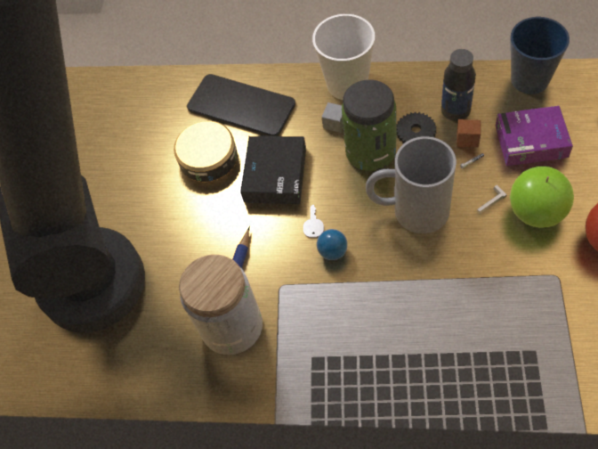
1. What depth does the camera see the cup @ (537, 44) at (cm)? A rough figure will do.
106
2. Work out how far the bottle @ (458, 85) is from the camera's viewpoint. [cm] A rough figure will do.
100
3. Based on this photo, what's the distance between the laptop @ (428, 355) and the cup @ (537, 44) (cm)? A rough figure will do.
48
